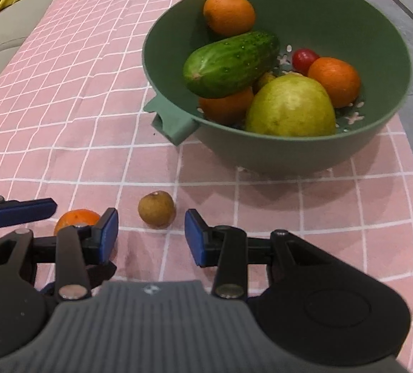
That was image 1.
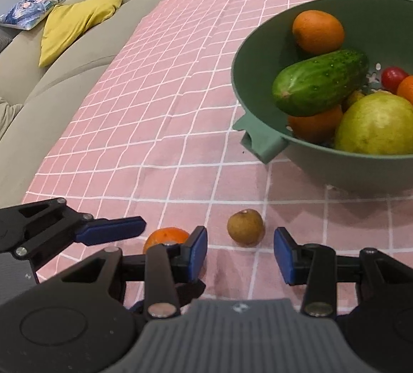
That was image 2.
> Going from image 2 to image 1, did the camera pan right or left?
right
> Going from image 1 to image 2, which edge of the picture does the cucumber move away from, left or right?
left
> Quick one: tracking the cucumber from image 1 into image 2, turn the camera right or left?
right
